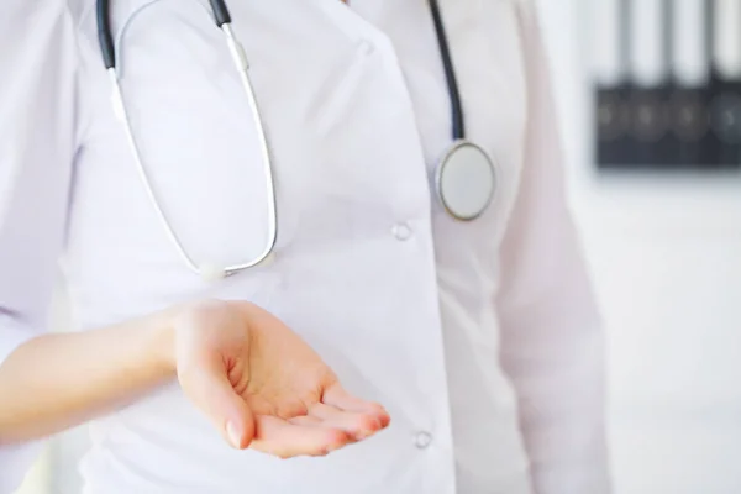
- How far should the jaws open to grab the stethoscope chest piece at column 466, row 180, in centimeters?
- 4.5 cm
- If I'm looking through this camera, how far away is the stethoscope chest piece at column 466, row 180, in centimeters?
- 87.4 cm
